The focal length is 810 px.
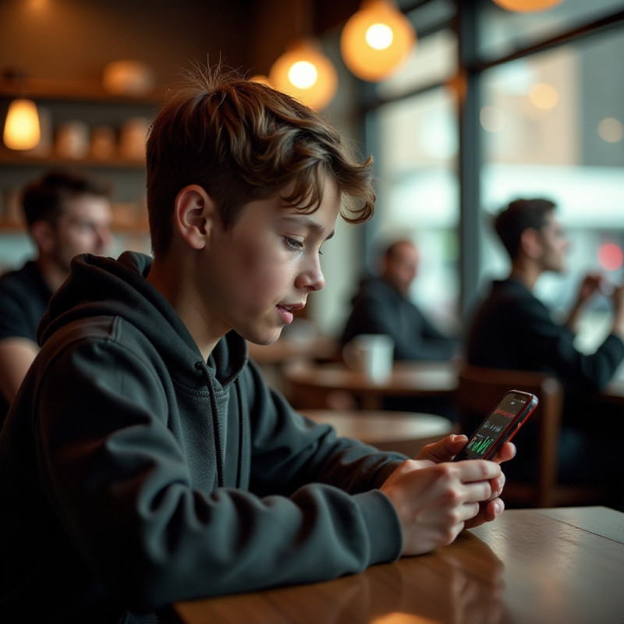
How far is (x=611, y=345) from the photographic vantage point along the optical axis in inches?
117

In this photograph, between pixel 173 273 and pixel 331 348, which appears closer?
pixel 173 273

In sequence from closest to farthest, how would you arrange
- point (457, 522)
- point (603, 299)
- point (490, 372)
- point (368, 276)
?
point (457, 522) → point (490, 372) → point (603, 299) → point (368, 276)

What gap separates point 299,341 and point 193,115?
16.0 feet

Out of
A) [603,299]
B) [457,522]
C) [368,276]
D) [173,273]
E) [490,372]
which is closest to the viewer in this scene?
[457,522]

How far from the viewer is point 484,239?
522 centimetres

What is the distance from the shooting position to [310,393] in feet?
11.4

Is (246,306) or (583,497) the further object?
(583,497)

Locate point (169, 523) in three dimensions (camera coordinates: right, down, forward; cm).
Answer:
(-14, 21, 81)

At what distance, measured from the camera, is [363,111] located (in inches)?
260

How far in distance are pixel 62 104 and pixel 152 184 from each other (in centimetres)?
583

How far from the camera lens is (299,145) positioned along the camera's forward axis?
1.09 metres

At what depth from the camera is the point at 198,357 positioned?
44.3 inches

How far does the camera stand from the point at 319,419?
2625 millimetres

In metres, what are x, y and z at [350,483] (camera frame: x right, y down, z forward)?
(0.06, 0.26, 1.24)

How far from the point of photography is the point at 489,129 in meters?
5.17

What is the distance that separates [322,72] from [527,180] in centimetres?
148

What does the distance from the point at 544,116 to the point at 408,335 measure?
157 cm

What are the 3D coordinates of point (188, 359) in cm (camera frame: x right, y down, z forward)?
(-17, 7, 111)

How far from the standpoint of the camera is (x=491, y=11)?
5.05 metres

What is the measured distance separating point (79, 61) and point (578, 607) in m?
6.61

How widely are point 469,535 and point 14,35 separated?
6447 mm

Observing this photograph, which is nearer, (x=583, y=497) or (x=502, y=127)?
(x=583, y=497)
